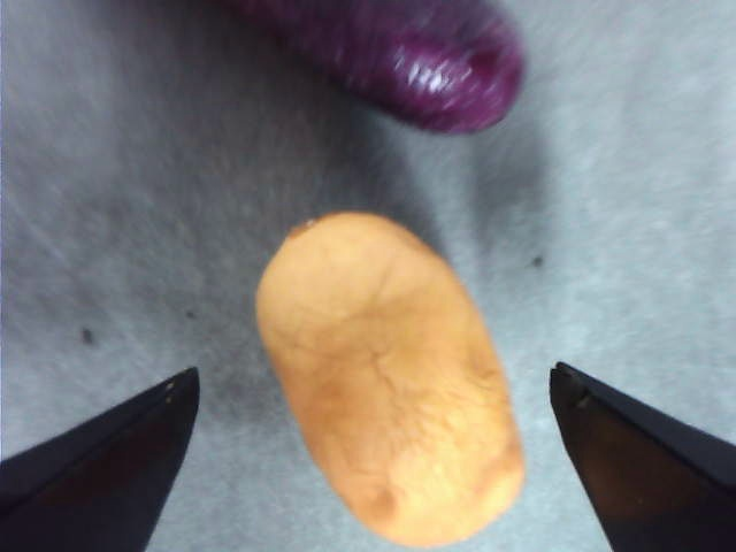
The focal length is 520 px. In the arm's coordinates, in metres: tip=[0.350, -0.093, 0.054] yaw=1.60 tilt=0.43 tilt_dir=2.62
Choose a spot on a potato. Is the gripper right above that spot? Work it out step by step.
Potato: pixel (389, 374)
Where the gripper would land: (376, 382)
Offset right in the image ≈ -0.001 m
Offset up in the image ≈ 0.005 m
Image right, in the arm's axes = (cos(yaw), sin(yaw)) = (cos(1.60), sin(1.60)) = (-0.029, 1.000)
Image up, in the arm's axes = (-sin(yaw), cos(yaw)) = (-1.000, -0.029)
Move = offset right × image right + offset up × image up = -0.001 × (-0.029, 1.000) + 0.005 × (-1.000, -0.029) = (-0.005, -0.001) m
Target = tip + move = (0.350, -0.093) + (-0.005, -0.001) = (0.345, -0.094) m
Distance to move = √((-0.005)² + (-0.001)²) = 0.005 m
Lined up (within 0.02 m)? 0.005 < 0.02, so yes
